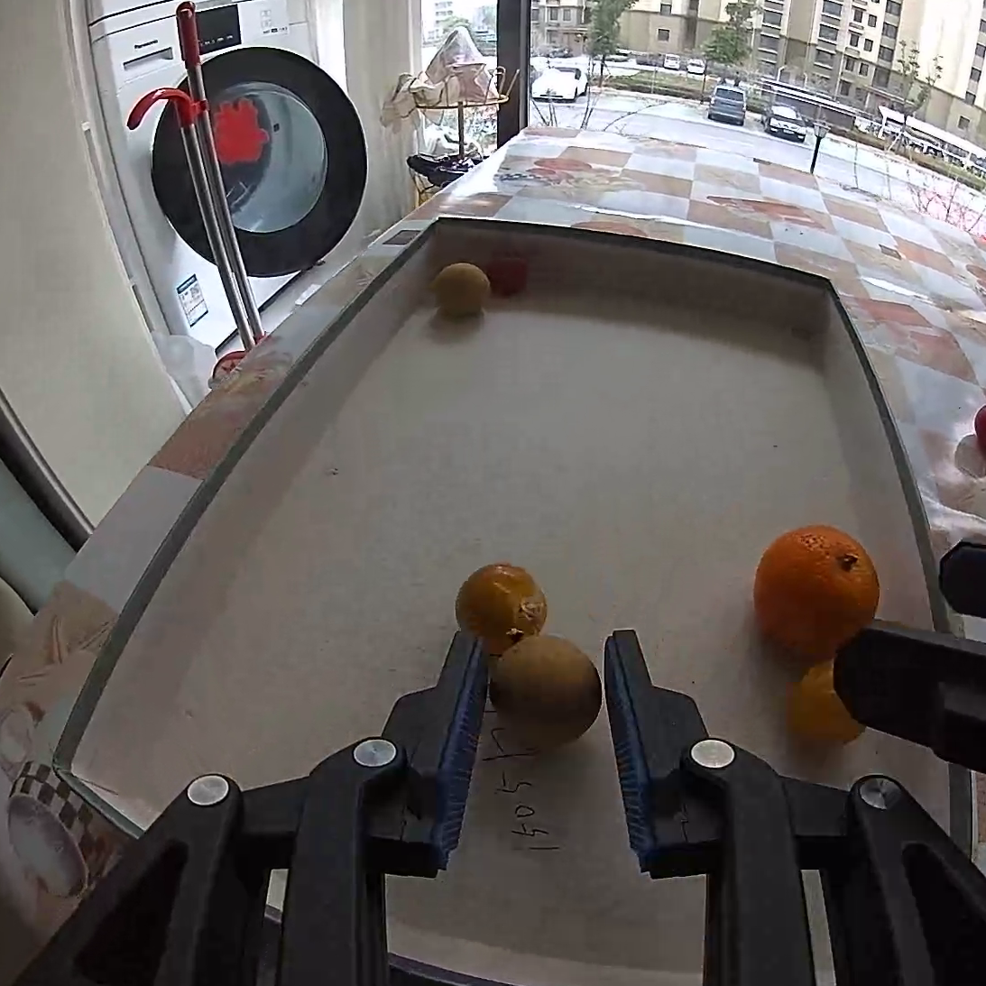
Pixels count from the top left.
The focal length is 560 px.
Which has the lower depth value, the yellow-green fruit located at (462, 288) or the shallow cardboard tray located at (586, 448)?
1. the yellow-green fruit
2. the shallow cardboard tray

2. the shallow cardboard tray

Is the breadth of the yellow-green fruit located at (462, 288) smaller than 5 cm?
1. No
2. Yes

2. Yes

distance camera the small yellow fruit located at (816, 705)
1. 7.4 cm
2. 12.4 cm

2. 12.4 cm

